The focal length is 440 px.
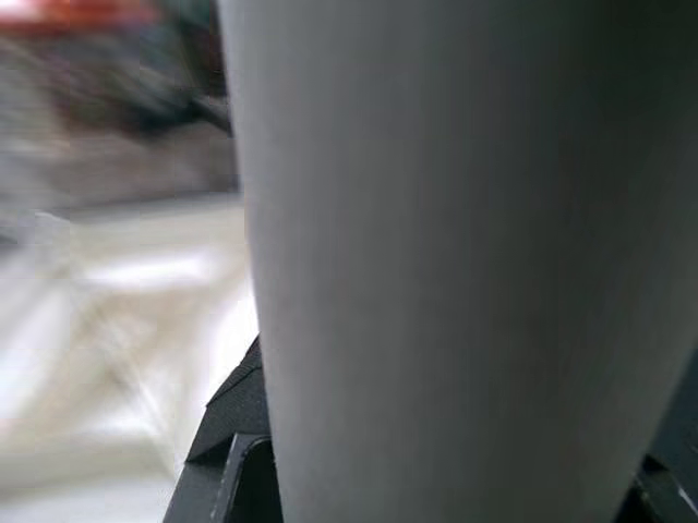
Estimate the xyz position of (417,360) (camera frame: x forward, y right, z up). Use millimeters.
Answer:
(48, 7, -11)

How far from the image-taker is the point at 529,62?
0.119 ft

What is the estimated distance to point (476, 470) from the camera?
5.3cm

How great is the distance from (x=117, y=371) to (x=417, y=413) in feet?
1.022

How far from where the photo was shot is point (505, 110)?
0.038 meters

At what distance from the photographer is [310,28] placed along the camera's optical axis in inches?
1.56

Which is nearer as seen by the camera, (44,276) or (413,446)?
(413,446)

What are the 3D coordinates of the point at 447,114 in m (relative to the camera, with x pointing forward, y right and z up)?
(0.038, 0.008, 0.012)

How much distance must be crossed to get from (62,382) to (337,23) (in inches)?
13.44

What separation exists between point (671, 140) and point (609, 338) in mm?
20

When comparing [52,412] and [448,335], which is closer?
[448,335]

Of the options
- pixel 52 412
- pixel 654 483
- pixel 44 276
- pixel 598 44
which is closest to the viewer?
pixel 598 44

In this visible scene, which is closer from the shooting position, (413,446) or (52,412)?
(413,446)

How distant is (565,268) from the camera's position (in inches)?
1.67

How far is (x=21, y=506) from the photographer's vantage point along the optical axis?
221 mm

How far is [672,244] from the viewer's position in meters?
0.044

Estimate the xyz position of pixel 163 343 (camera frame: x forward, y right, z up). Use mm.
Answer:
(325, -139, -65)

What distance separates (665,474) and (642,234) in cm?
4.1

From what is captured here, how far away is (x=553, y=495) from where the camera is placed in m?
0.055

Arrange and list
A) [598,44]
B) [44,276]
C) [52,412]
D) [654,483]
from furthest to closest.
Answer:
[44,276] → [52,412] → [654,483] → [598,44]

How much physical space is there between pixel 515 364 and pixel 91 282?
1.493 ft

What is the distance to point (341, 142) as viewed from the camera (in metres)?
0.042
